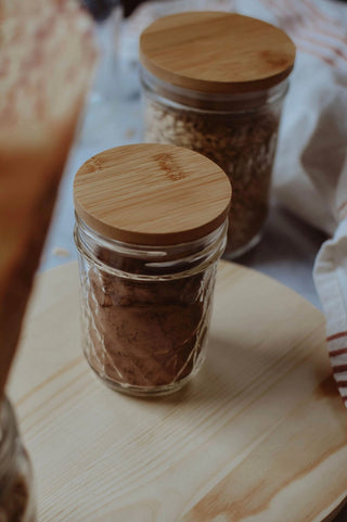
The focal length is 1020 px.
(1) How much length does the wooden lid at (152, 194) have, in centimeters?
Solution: Roughly 7.3cm.
